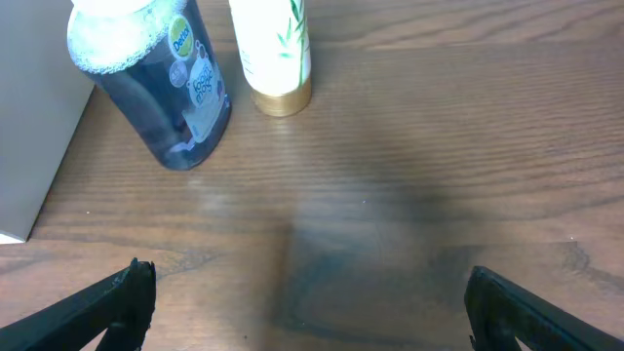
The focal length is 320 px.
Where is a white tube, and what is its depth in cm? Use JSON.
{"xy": [275, 49], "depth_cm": 19.3}
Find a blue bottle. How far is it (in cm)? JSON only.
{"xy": [171, 82], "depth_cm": 17.2}
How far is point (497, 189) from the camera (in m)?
0.204
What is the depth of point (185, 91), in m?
0.184
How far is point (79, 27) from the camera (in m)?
0.147
